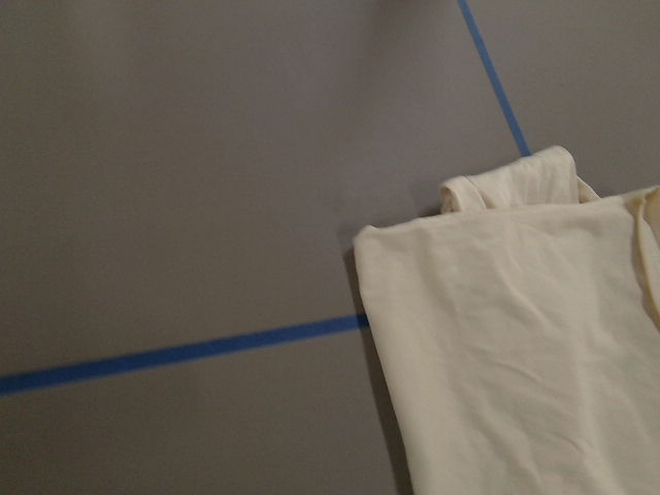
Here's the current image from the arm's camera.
The depth at the point at (62, 169) is 310 mm.
From the viewpoint of this photo, the point at (545, 277) is 352 mm away.
Of the point at (224, 216) and the point at (54, 417), the more remote from the camera is the point at (224, 216).
Along the camera's viewing axis, the point at (106, 376) is 270 mm out.
